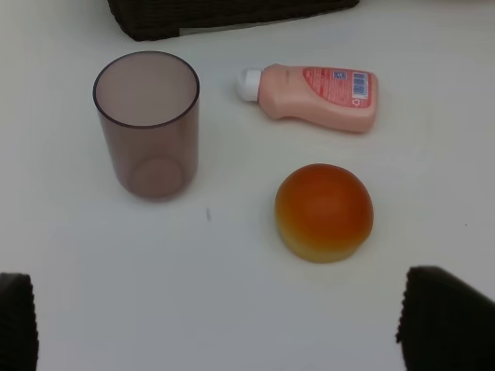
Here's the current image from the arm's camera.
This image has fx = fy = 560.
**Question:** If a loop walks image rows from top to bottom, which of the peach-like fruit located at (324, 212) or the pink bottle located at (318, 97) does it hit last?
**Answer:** the peach-like fruit

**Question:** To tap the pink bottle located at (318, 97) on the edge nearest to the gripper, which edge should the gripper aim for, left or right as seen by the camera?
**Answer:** left

